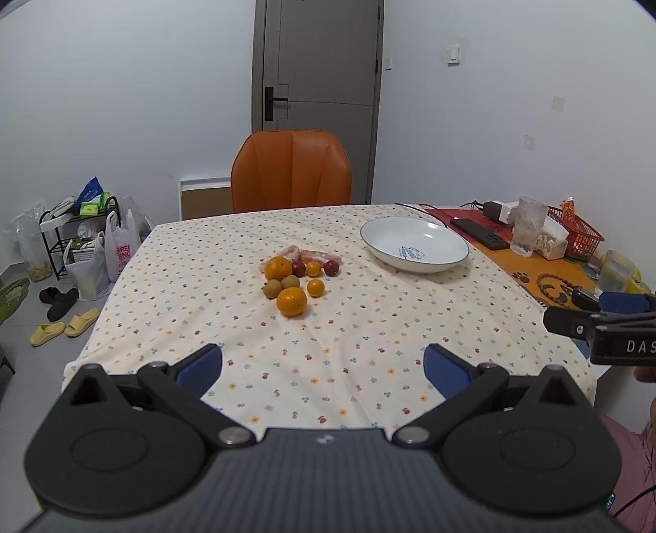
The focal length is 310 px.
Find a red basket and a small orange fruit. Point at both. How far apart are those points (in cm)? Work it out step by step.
Red basket: at (584, 239), depth ≈ 58.4 cm
Small orange fruit: at (292, 300), depth ≈ 38.9 cm
Offset across the image ≈ 74.3 cm
Depth offset = 58.4 − 38.9 = 19.5 cm
Distance = √(offset across the image² + depth offset²) = √(74.3² + 19.5²) = 76.8 cm
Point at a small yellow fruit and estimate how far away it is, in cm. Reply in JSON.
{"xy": [315, 285], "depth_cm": 43.7}
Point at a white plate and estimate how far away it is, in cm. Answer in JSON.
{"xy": [413, 245], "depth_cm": 59.5}
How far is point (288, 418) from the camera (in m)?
0.27
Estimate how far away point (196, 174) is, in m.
1.88
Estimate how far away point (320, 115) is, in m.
1.90
